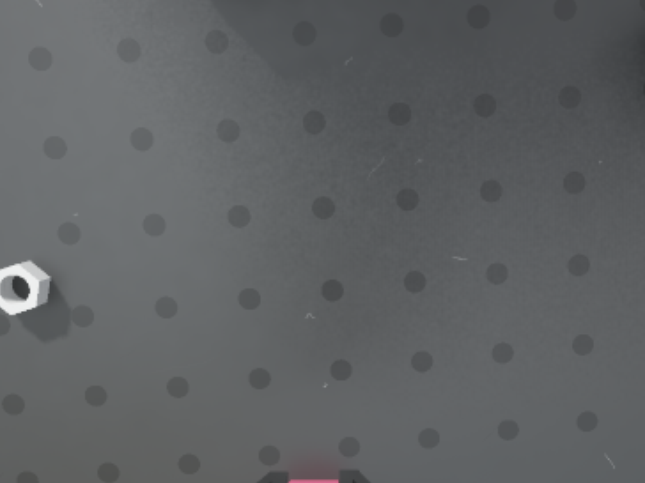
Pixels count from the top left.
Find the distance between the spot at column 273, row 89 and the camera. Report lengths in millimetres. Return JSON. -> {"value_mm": 176}
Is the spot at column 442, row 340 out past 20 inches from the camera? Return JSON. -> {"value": false}
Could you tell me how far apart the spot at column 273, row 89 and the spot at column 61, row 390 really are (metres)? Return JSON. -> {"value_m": 0.109}
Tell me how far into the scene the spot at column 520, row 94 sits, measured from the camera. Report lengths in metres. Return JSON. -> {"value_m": 0.173}
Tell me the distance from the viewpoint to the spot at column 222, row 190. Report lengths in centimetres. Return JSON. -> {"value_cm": 18.0}
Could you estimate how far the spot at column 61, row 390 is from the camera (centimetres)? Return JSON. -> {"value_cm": 18.9}
